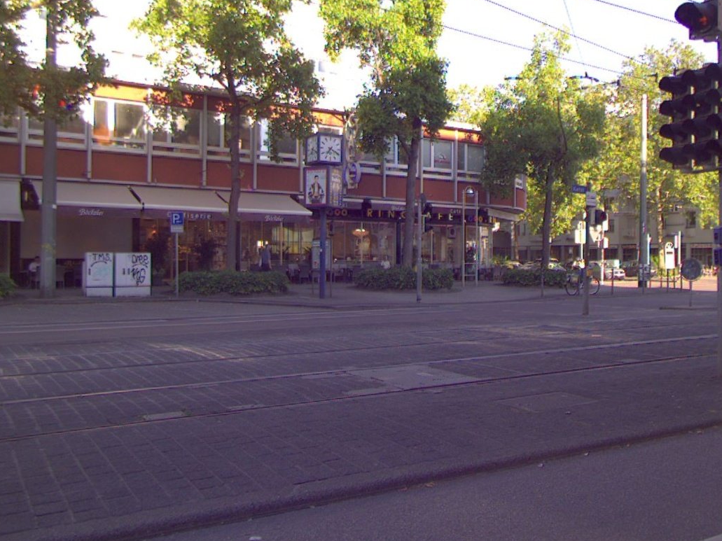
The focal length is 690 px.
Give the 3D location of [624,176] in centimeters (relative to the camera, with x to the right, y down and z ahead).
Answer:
(2720, -931, 7003)

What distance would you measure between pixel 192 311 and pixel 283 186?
13.3 metres

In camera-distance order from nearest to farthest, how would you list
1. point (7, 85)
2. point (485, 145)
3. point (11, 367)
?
point (11, 367), point (7, 85), point (485, 145)

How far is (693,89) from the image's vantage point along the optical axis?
754 centimetres

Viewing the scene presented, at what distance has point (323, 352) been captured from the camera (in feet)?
30.8

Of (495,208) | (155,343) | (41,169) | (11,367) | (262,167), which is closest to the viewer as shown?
(11,367)

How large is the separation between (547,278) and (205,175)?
16186 mm

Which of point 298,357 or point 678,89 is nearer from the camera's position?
point 678,89

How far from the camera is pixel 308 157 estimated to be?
76.9 ft

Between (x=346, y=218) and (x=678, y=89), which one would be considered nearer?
(x=678, y=89)

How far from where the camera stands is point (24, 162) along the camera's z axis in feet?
83.4

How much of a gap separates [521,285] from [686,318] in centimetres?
1484

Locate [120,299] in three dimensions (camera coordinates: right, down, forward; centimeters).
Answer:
(-728, 83, 2117)

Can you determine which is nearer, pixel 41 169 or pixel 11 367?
pixel 11 367

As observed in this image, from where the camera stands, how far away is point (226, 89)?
2516 cm

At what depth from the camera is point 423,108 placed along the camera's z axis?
101 ft

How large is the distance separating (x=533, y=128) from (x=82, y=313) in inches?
924

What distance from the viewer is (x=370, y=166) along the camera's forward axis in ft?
109

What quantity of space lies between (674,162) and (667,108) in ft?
2.00

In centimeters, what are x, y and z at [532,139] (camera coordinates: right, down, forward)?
(831, -608, 3288)

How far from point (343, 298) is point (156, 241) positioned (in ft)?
36.2

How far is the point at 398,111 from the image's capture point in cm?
2843

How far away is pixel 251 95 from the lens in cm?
2985
